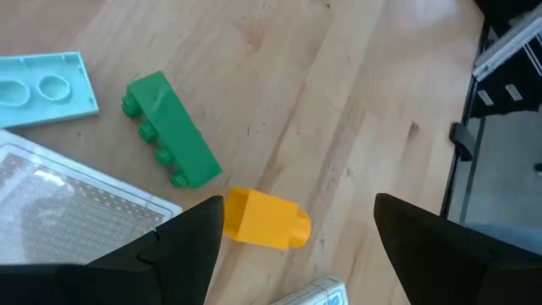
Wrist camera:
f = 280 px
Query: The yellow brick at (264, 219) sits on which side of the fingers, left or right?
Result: left
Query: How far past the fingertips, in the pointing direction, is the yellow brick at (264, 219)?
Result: 49 millimetres
